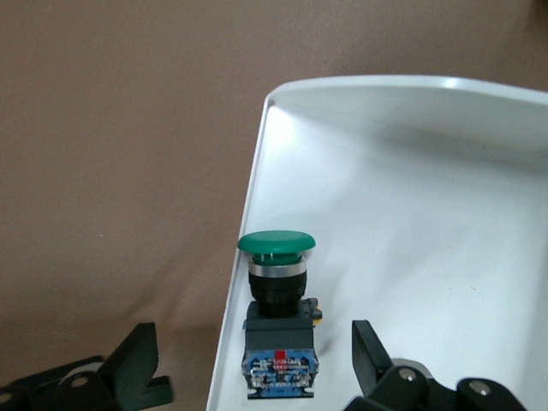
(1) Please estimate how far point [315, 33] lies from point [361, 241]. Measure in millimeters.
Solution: That's roughly 169mm.
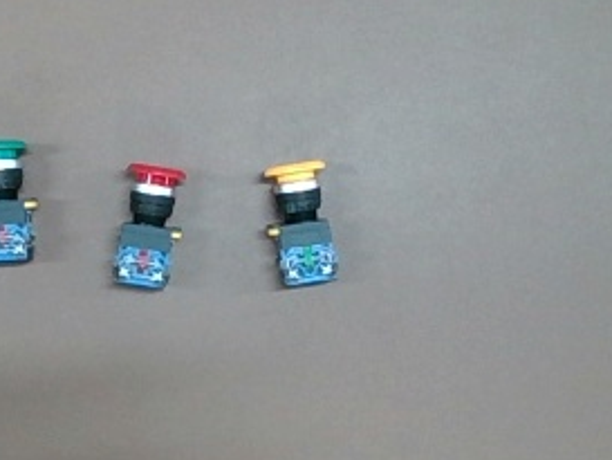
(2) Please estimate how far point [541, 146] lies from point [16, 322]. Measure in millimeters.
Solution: That's roughly 364mm.
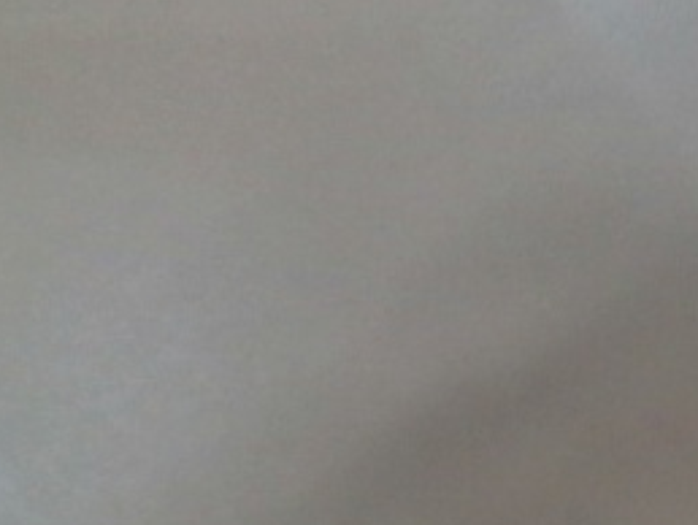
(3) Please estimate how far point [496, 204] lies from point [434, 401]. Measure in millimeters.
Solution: That's roughly 118mm.
